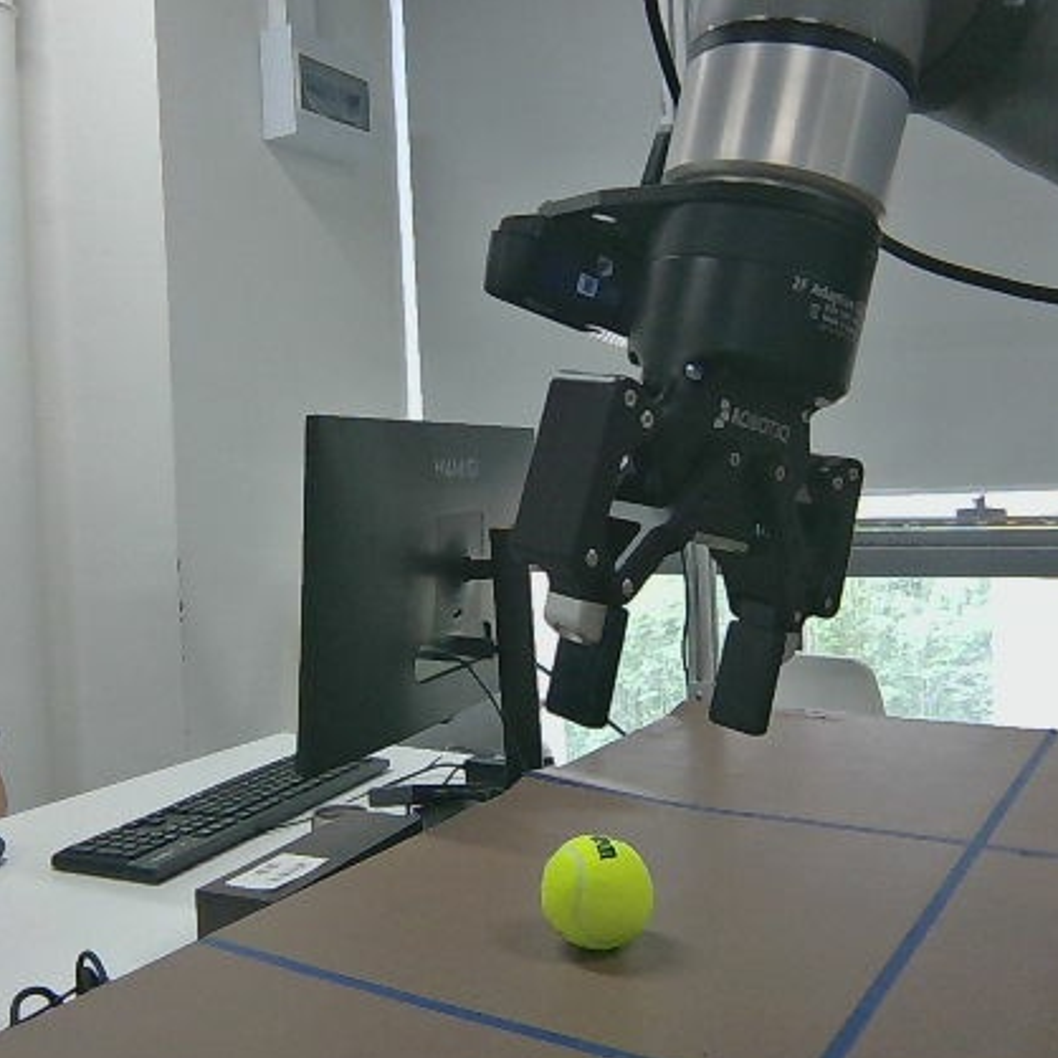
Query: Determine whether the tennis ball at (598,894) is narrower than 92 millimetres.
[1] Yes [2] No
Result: 1
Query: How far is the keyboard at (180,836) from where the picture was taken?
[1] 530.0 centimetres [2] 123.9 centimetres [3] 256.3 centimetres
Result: 2
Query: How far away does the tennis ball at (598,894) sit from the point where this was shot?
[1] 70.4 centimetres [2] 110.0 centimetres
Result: 1
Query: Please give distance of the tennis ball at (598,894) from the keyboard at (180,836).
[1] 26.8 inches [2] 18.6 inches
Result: 1
